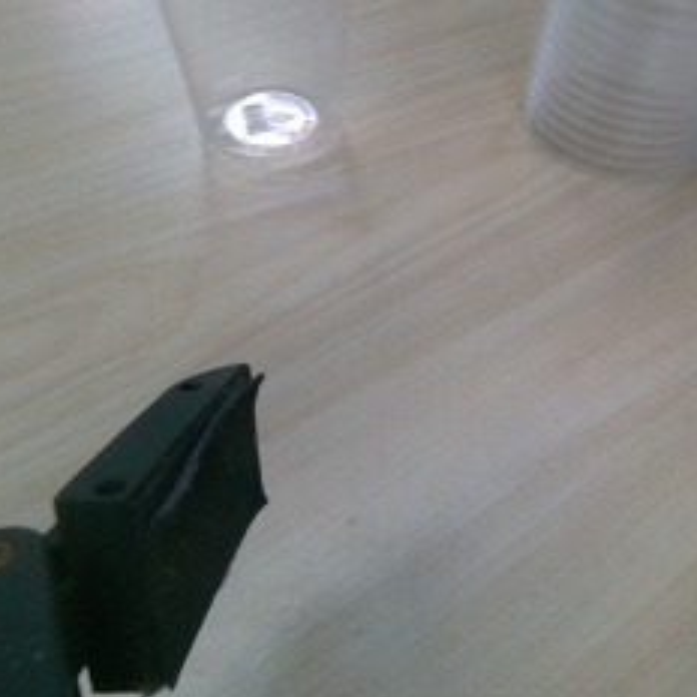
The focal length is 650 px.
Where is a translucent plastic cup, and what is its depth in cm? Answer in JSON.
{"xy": [256, 46], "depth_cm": 18.5}
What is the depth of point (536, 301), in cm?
19.5
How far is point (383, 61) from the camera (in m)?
0.260
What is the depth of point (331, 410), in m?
0.167
